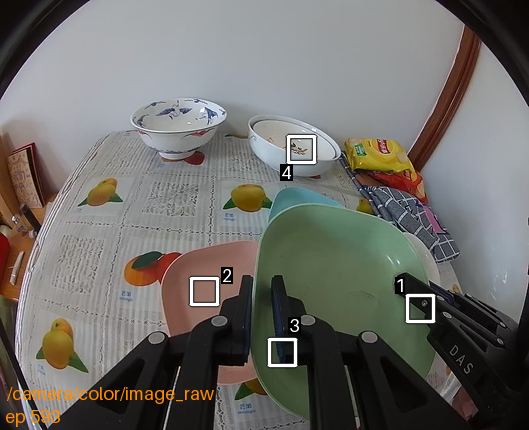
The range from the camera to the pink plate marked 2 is 0.205 metres.
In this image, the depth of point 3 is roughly 0.067 metres.
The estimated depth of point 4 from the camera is 0.445 metres.
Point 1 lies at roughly 0.108 metres from the camera.
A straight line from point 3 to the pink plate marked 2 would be 0.155 metres long.
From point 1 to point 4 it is 0.419 metres.
